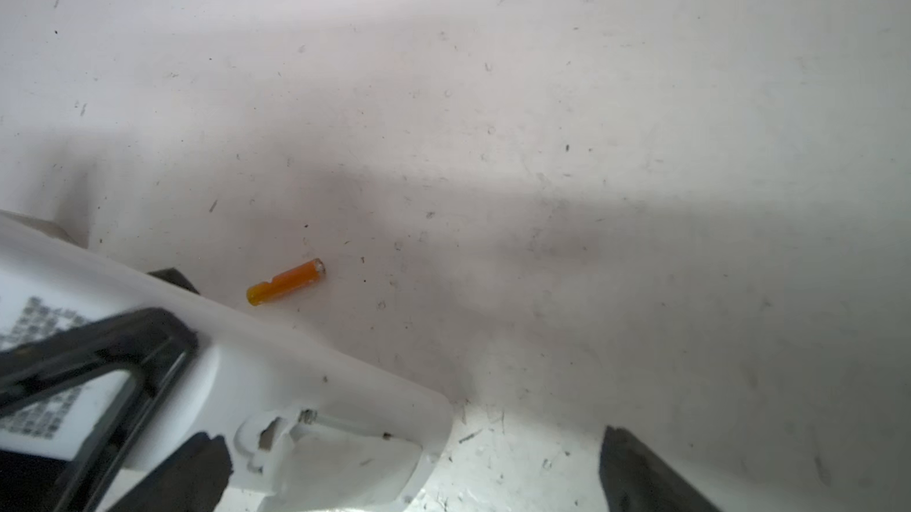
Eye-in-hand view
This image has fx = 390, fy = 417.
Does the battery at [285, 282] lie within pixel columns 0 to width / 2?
yes

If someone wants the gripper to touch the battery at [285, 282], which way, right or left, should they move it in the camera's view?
left

